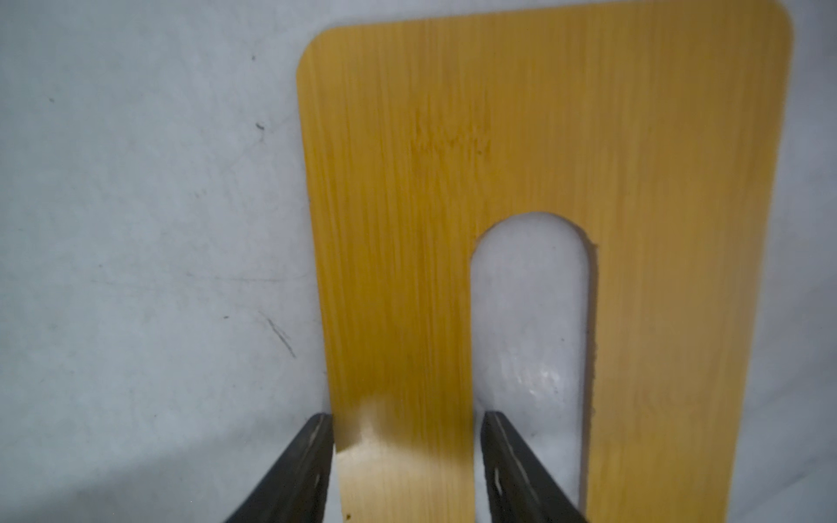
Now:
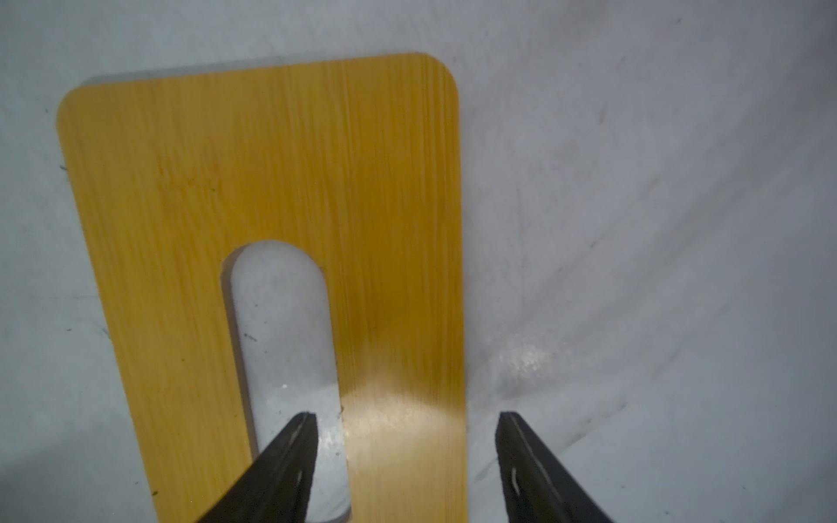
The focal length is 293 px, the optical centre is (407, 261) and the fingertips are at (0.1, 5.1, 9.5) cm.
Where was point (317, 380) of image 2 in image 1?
[548, 383]
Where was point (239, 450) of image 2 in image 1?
[460, 467]
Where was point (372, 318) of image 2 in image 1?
[646, 303]
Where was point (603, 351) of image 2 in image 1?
out of view
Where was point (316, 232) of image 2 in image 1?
[596, 202]
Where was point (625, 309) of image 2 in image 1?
out of view
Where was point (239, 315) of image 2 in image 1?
[470, 302]
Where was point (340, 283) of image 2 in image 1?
[615, 263]
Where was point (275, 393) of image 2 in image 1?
[495, 396]
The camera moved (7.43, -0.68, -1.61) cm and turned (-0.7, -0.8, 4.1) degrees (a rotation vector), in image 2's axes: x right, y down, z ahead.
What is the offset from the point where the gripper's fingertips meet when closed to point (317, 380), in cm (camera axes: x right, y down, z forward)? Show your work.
In image 1: (548, 383)
Lens distortion: small
Without the rotation = (548, 383) rotated by (0.7, 0.8, -4.1) degrees = (561, 369)
Shift in x = 561 − 317 = 244 px
Pixels from centre = 561 − 407 = 154 px
Depth = (focal length × move right − pixels from centre × move ahead) / shift = (293 × 7.43 − 154 × (-1.61)) / 244 = (2176.99 − (-247.94)) / 244 = 2424.93 / 244 = 9.9 cm
Right of the camera ≈ -3.1 cm
Down from the camera ≈ 3.8 cm
Offset = (right, down, depth) − fingertips = (-3.1, 3.8, 9.9) − (0.1, 5.1, 9.5) = (-3.2, -1.3, 0.4) cm
Between the fingers? maybe
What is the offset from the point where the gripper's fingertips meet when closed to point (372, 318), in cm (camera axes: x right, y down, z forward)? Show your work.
In image 1: (646, 303)
Lens distortion: small
Without the rotation = (646, 303) rotated by (0.7, 0.8, -4.1) degrees = (655, 282)
Shift in x = 655 − 372 = 283 px
Pixels from centre = 655 − 407 = 248 px
Depth = (focal length × move right − pixels from centre × move ahead) / shift = (293 × 7.43 − 248 × (-1.61)) / 283 = (2176.99 − (-399.28)) / 283 = 2576.27 / 283 = 9.1 cm
Right of the camera ≈ -1.1 cm
Down from the camera ≈ 1.6 cm
Offset = (right, down, depth) − fingertips = (-1.1, 1.6, 9.1) − (0.1, 5.1, 9.5) = (-1.2, -3.5, -0.4) cm
Between the fingers? no
